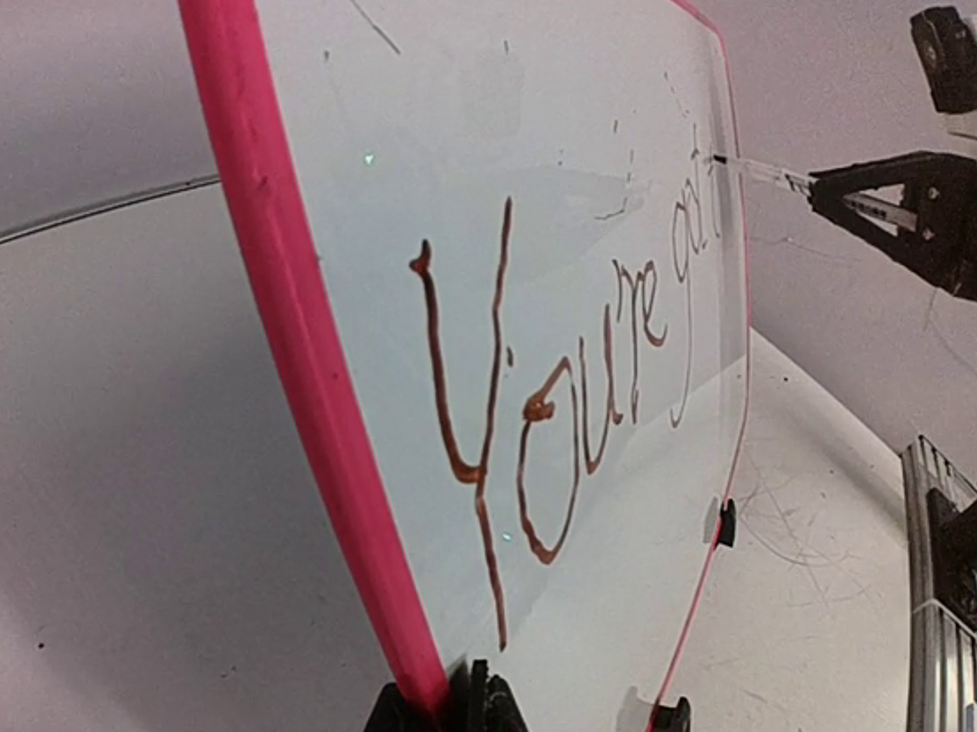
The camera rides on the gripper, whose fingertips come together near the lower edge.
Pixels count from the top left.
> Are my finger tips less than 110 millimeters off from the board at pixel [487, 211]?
yes
